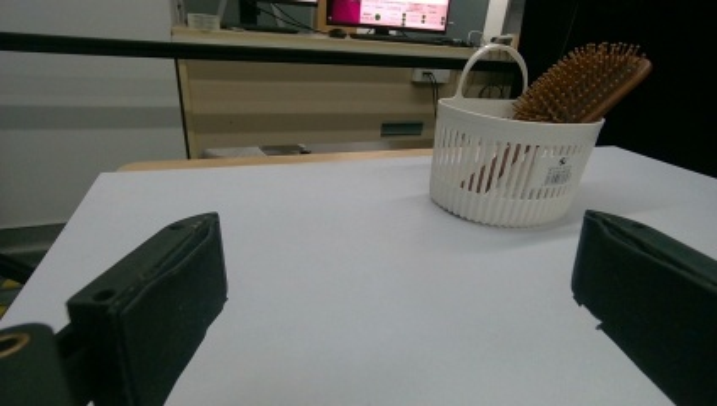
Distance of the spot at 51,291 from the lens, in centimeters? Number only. 22.4
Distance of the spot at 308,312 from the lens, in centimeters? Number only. 22.6
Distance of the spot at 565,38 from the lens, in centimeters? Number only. 124.5
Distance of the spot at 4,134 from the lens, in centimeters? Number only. 112.1
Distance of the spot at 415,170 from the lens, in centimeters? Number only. 47.5
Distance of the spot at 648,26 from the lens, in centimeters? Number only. 98.7
